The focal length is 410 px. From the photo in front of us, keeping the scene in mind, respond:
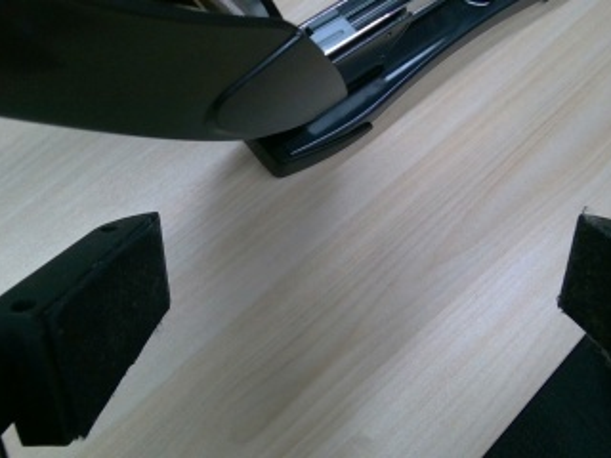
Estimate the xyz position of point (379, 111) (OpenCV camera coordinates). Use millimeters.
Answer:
(34, -53, 186)

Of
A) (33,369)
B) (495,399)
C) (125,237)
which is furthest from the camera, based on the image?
(495,399)

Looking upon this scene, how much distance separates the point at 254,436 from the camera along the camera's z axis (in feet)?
0.515

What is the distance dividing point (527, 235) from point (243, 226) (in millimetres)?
128

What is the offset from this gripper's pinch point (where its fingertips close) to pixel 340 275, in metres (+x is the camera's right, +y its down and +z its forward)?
(-0.003, 0.013, 0.063)

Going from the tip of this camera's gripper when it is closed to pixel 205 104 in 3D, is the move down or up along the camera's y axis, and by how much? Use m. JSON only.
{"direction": "up", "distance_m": 0.037}

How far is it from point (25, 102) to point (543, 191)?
0.198m

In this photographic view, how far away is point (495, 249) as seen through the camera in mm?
180

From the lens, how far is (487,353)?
168 millimetres

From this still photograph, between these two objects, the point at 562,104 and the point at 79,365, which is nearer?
the point at 79,365

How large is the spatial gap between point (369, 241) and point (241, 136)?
7.6 cm

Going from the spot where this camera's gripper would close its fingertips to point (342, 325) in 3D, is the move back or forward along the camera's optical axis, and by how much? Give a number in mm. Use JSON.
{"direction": "forward", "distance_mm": 57}

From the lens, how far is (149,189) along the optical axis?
0.594ft

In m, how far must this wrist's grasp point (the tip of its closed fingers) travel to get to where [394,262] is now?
0.069

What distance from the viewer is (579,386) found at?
16.7 centimetres

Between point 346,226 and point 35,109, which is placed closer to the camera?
point 35,109

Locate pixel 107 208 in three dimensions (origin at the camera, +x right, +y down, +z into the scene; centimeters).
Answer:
(-8.2, -0.8, 17.8)

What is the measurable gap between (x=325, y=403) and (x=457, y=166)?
120mm

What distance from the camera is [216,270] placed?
0.173 metres

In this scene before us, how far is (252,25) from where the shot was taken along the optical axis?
0.293ft

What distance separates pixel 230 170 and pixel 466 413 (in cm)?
14.2

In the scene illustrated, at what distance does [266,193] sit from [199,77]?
0.091 meters

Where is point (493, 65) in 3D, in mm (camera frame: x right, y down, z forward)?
(97, -84, 206)

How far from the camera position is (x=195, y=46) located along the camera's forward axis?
0.085m

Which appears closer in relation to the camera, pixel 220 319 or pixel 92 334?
pixel 92 334

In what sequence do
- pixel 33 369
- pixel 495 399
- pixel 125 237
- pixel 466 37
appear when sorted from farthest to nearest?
pixel 466 37 → pixel 495 399 → pixel 125 237 → pixel 33 369

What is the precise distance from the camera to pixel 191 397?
16.0cm
